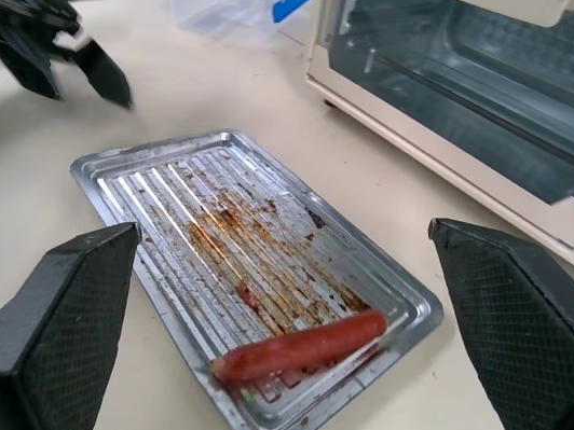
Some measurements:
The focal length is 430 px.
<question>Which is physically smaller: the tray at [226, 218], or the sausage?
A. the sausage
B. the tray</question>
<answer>A</answer>
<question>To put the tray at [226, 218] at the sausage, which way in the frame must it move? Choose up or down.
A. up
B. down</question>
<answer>B</answer>
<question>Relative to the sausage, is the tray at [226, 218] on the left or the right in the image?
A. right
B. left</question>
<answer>B</answer>
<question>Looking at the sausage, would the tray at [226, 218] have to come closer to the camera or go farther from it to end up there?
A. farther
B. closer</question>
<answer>B</answer>
